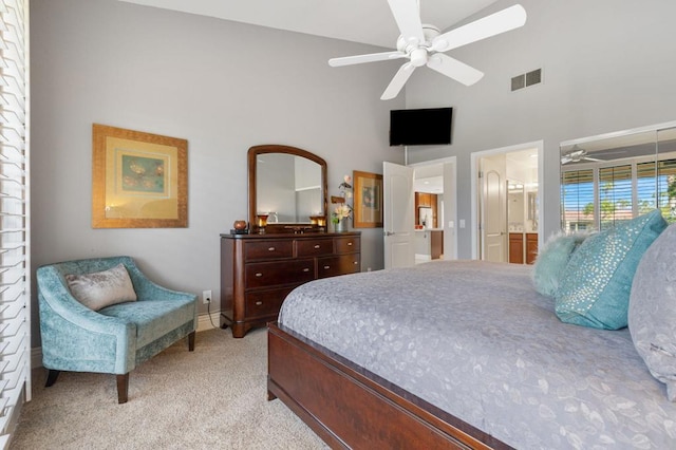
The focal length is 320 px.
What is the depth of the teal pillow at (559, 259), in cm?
143.8
